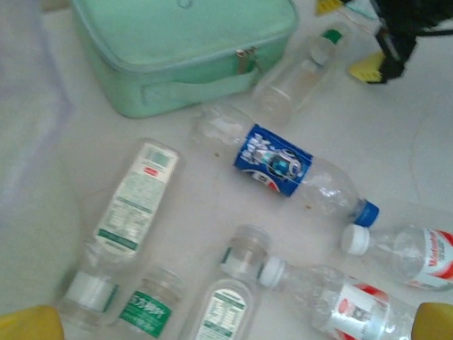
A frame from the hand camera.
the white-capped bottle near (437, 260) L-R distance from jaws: 21 cm right.
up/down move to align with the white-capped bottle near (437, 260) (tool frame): 14 cm down.
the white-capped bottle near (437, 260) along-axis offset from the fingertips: 22 cm.
